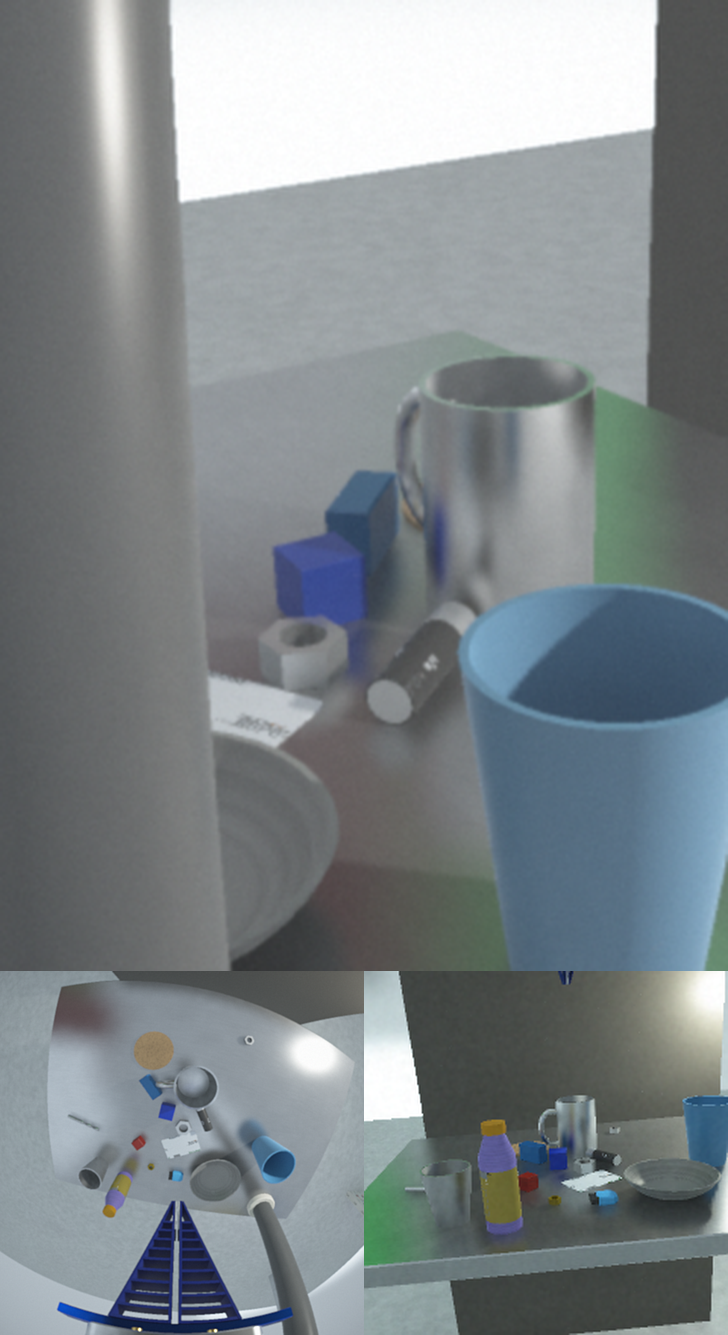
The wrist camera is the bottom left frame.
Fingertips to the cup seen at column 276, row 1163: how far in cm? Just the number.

36.1

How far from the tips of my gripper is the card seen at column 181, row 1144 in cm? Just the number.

31.5

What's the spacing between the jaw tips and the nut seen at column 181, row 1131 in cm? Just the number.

29.7

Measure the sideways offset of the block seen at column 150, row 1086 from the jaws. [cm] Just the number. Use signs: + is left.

+6.0

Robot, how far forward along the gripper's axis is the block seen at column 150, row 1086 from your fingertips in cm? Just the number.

27.4

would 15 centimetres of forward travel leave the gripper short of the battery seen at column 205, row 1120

Yep.

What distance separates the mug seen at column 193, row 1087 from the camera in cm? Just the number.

38.6

